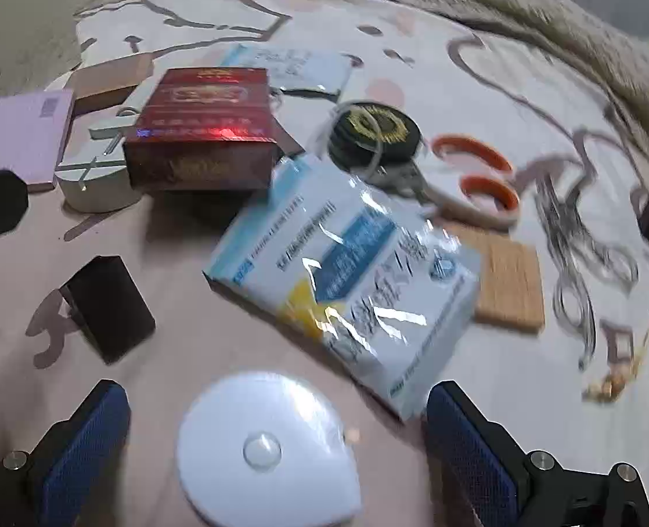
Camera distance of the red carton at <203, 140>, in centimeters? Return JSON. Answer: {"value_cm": 11.6}
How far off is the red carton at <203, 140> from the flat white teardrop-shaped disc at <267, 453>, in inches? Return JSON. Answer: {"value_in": 4.1}
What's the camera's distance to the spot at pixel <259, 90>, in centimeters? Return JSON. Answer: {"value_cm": 15.0}
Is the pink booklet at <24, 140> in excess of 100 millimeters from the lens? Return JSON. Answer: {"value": true}
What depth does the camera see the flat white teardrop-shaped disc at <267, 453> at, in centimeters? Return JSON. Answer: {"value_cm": 9.1}
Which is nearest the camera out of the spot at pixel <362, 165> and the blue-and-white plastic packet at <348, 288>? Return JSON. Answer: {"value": "blue-and-white plastic packet at <348, 288>"}
